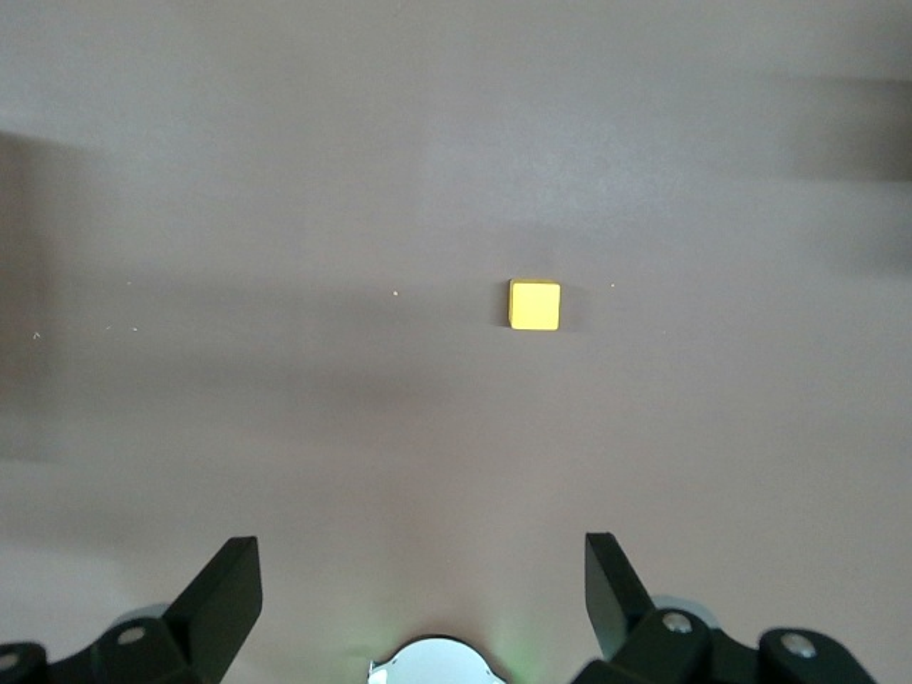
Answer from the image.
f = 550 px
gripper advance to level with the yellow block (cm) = 42
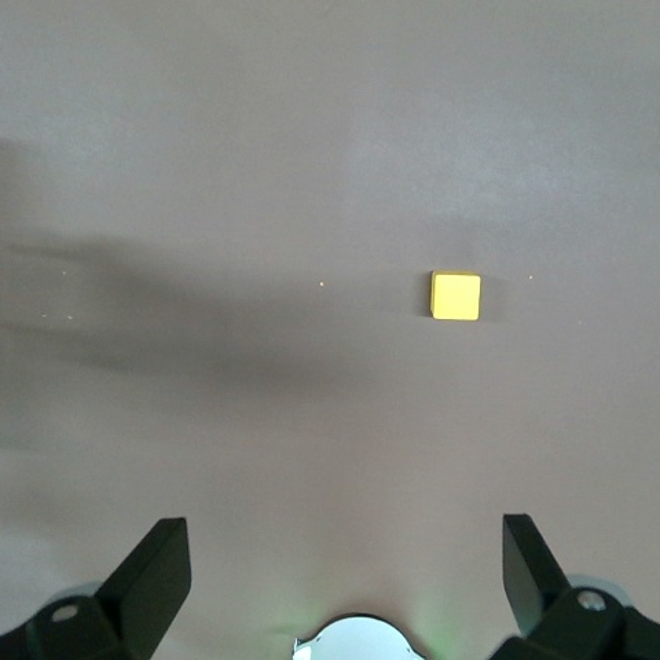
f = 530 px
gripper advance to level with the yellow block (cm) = 42
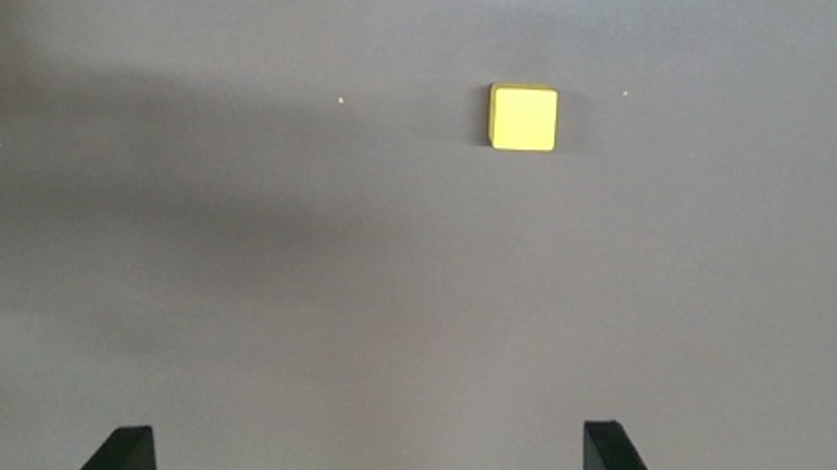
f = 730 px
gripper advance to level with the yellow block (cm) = 42
